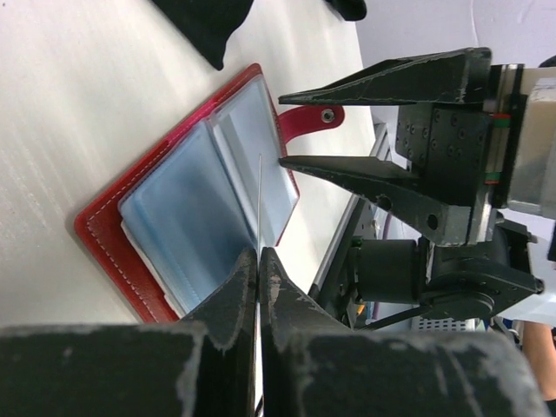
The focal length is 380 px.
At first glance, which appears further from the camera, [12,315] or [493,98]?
[493,98]

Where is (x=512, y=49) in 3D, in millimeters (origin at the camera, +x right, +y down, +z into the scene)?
(306, -209, 500)

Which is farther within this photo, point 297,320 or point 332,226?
point 332,226

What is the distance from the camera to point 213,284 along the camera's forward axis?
0.581ft

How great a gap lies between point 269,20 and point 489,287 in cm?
26.1

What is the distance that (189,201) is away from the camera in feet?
0.536

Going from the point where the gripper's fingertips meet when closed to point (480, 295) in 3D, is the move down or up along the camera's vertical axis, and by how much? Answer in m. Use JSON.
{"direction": "down", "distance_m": 0.050}

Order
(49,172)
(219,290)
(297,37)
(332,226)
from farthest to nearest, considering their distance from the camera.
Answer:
(332,226), (297,37), (49,172), (219,290)

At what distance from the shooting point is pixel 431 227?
0.184 metres

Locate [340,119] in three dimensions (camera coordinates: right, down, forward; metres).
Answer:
(0.043, -0.063, 0.267)

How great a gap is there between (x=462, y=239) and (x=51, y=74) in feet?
0.592

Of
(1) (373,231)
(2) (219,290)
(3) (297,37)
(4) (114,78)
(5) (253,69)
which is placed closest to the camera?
(2) (219,290)

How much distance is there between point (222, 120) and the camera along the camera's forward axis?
191 millimetres

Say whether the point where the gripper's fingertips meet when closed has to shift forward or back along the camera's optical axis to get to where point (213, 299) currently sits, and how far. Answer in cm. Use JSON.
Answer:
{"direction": "back", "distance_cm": 5.6}

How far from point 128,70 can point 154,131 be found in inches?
1.03

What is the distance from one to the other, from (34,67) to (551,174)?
16.6 cm

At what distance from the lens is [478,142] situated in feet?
0.545

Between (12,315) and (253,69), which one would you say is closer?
(12,315)

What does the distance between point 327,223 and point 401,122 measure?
127mm

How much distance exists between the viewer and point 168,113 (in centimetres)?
17.0

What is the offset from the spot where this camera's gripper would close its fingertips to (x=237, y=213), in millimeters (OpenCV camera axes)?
(-14, -16, 49)

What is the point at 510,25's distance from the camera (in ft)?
1.598

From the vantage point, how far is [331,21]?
1.265 feet

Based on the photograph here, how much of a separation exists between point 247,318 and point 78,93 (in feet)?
0.337

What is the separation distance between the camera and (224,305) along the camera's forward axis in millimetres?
88

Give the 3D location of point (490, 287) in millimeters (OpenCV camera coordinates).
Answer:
(166, 62, 299)

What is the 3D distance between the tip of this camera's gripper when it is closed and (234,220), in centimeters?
5.0
